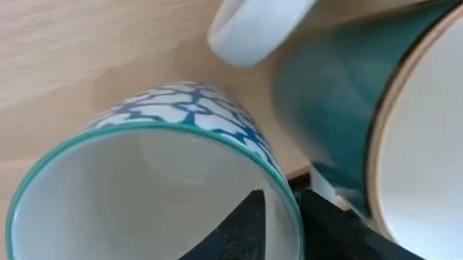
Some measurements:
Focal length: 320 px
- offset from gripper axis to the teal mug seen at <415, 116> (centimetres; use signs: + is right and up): (+3.7, +3.1)
